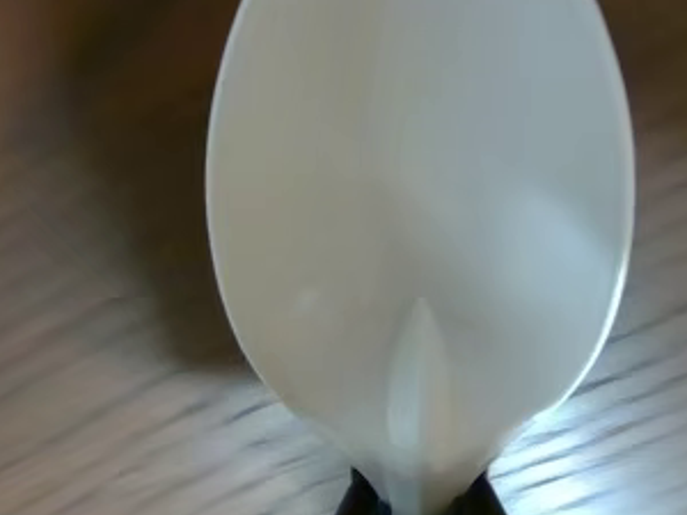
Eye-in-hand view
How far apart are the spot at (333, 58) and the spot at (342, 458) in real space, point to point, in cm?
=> It's about 5.0cm.
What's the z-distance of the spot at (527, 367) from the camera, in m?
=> Approximately 0.075m.
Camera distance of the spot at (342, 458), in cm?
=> It's 9.1cm away.
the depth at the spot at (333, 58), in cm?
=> Maybe 6.5cm.
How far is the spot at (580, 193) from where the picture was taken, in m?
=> 0.068m or so.
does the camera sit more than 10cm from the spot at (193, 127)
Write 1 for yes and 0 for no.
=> 0
